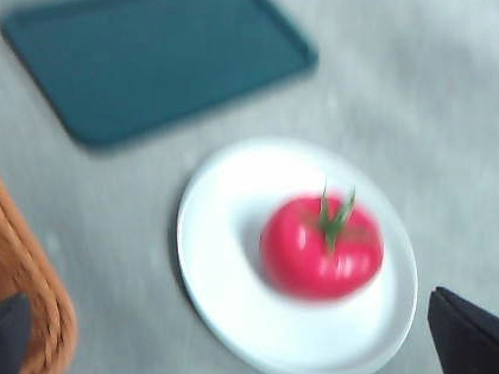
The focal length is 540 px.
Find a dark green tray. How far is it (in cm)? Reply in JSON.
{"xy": [130, 59], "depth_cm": 48.6}
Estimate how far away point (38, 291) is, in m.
0.283
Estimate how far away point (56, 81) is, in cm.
44.6
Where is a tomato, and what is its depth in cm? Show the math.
Location: (322, 249)
Edges: (262, 253), (381, 241)
Size in the image = sqrt((381 - 262)^2 + (253 - 241)^2) = 120 px
True size: about 8.7 cm
Distance = focal length * true size / size in the image = 540 * 8.7 / 120 = 39.1 cm
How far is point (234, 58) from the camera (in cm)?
52.5
